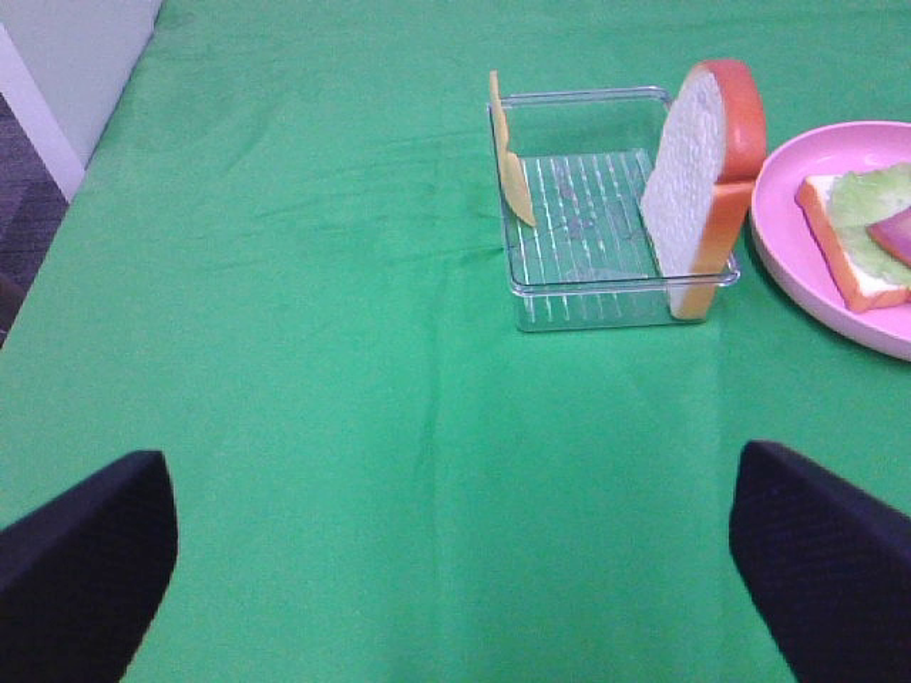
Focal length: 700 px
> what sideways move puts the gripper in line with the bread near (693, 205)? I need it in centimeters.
Right: 14.0 centimeters
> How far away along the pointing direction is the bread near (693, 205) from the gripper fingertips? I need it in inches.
About 11.4 inches
